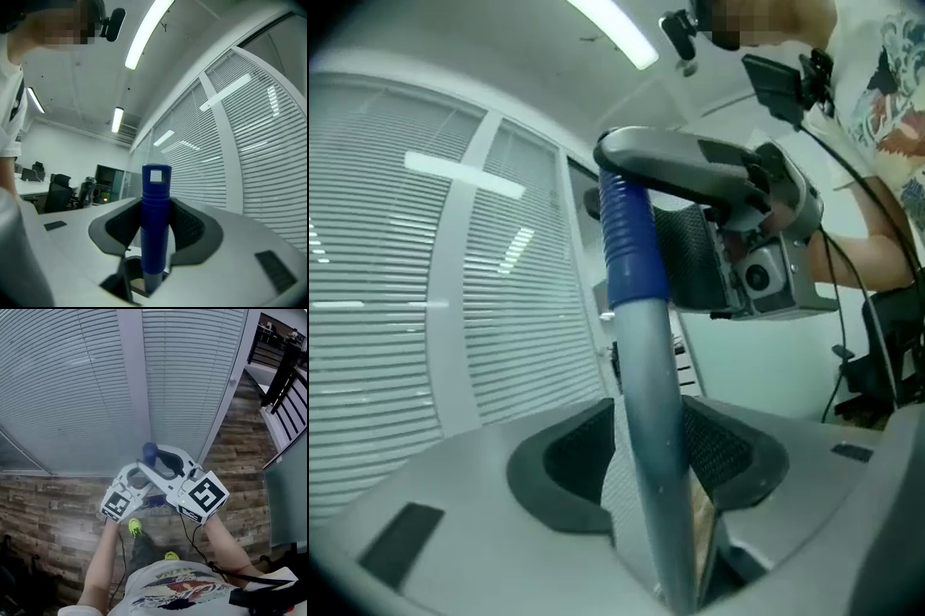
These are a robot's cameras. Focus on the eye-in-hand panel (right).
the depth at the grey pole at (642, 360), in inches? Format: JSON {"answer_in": 2.6}
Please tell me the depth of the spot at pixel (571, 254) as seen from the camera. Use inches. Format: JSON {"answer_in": 29.9}
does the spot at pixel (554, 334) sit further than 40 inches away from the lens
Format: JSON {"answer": false}
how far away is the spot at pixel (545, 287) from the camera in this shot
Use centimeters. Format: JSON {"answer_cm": 61.3}
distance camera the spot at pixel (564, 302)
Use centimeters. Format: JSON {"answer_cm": 65.1}
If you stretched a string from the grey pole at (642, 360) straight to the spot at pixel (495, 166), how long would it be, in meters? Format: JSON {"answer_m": 0.956}
